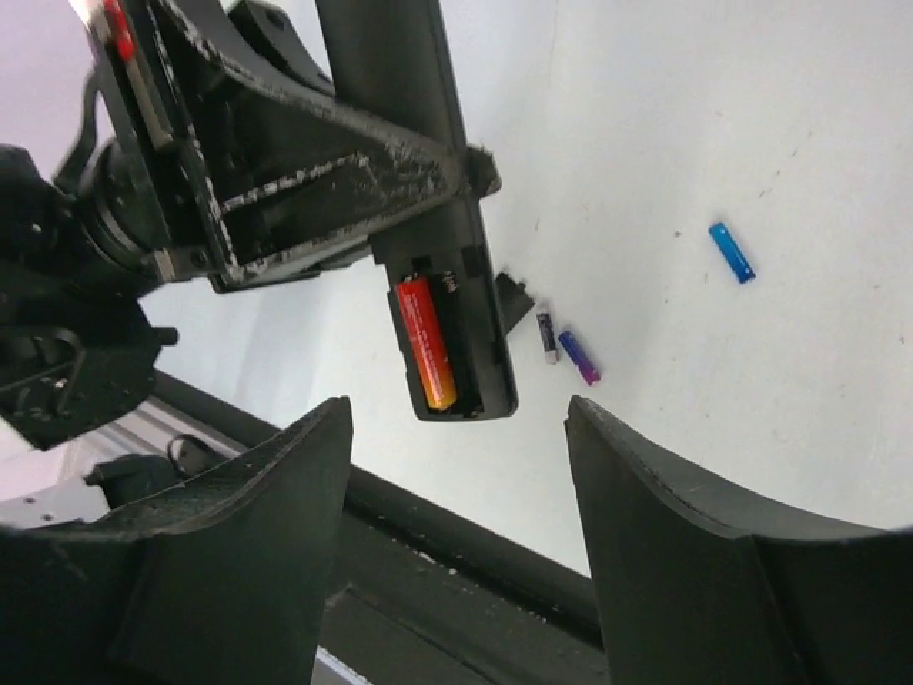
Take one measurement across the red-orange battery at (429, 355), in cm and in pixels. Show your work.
Physical span ~ 4.4 cm
Edges: (409, 280), (444, 408)
Span in pixels = sqrt((444 - 409)**2 + (408 - 280)**2) = 133 px
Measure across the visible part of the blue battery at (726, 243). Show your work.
Physical span ~ 4.3 cm
Edges: (714, 224), (748, 279)
Span in pixels = sqrt((748 - 714)**2 + (279 - 224)**2) = 65 px
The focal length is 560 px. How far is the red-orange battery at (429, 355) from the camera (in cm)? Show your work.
Depth = focal length * physical span / span in pixels = 560 * 4.4 / 133 = 18.5 cm
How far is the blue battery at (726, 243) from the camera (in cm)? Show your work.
Depth = focal length * physical span / span in pixels = 560 * 4.3 / 65 = 37.0 cm
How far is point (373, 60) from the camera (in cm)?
16.8
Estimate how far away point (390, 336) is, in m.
0.490
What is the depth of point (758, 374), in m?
0.357
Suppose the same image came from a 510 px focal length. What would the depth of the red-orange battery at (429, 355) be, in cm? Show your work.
Depth = focal length * physical span / span in pixels = 510 * 4.4 / 133 = 16.9 cm
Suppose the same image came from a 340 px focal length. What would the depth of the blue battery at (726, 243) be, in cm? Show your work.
Depth = focal length * physical span / span in pixels = 340 * 4.3 / 65 = 22.5 cm
